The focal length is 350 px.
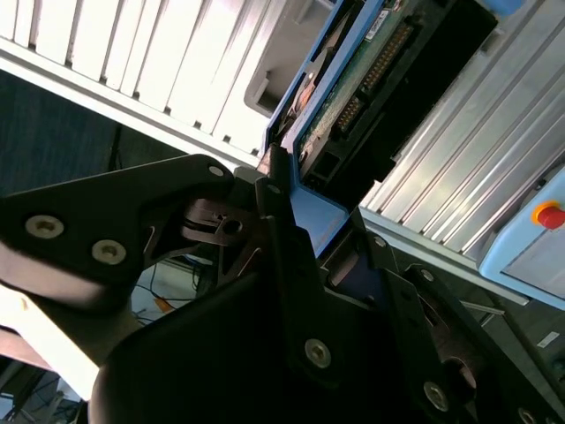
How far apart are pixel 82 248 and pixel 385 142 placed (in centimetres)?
10.4

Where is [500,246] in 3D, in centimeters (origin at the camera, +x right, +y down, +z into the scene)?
(30.6, 5.1, 48.3)

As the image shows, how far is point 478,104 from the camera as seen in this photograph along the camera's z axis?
42.5 centimetres

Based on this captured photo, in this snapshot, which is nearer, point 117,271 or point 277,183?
point 117,271

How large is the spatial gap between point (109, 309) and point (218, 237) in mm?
46

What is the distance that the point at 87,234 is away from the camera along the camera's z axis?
72 millimetres

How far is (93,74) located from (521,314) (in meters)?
2.10

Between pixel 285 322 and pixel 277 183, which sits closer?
pixel 285 322

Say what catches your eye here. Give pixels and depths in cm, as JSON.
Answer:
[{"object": "disk", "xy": [371, 61], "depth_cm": 12.2}]

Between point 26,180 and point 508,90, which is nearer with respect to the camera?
point 508,90

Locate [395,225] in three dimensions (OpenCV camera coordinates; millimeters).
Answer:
(167, 24, 515)

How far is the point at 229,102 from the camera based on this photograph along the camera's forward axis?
424 millimetres

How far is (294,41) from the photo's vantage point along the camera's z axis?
382mm

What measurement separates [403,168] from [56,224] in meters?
0.45

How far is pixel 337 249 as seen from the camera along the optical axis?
5.48 inches

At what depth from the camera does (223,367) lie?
63mm

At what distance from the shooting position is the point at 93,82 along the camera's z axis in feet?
1.34

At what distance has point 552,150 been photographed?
1.500 feet
